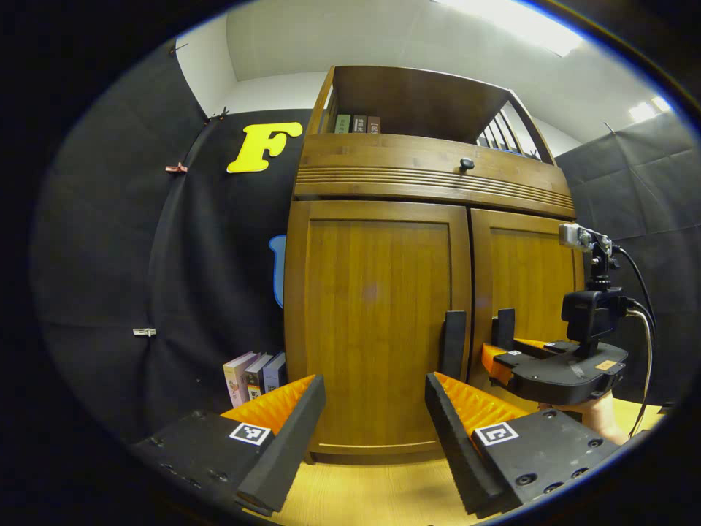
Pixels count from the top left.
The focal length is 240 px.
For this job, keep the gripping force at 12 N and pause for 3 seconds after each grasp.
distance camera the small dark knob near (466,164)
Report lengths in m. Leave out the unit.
0.326
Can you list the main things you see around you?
I see a wooden cabinet, some books, a yellow letter F, part of a blue shape, black cloth with clips, and another handheld gripper with a camera on it.
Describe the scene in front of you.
A brown wooden cabinet with two doors, a drawer and an open upper shelf stands ahead, with black fabric hung on both sides. A yellow letter F and part of a blue shape are on the left, above a few books standing upright. On the right, a hand holds a second gripper with orange fingers close to the cabinet doors.
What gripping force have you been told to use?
12 N
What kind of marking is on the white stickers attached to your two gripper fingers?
Black-and-white square marker patterns
